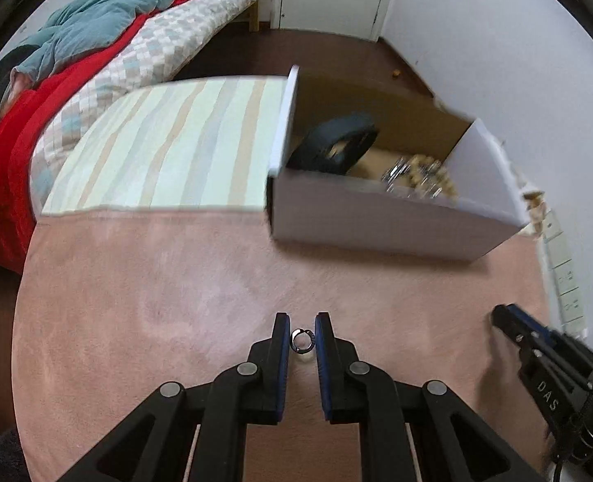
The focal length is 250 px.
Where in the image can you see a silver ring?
[301,340]

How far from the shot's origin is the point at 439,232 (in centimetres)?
14.7

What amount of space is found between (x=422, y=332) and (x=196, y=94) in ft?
1.12

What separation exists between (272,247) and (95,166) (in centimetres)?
21.6

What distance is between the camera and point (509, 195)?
0.14 meters

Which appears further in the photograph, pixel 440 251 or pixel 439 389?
pixel 440 251

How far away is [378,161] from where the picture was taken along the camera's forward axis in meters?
0.22

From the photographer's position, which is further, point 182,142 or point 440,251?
point 182,142

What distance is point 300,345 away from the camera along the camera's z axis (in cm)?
13.5

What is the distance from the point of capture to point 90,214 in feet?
0.56

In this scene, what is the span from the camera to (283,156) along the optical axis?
13.0 cm

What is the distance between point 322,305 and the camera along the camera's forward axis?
158mm

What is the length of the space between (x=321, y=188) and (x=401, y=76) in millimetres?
1752

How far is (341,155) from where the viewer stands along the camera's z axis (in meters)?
0.17

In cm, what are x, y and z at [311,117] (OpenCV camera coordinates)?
(1.3, -11.1, 20.7)

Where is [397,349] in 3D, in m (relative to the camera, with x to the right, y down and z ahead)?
(0.069, 0.072, 0.148)

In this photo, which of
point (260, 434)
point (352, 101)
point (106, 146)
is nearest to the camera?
point (260, 434)
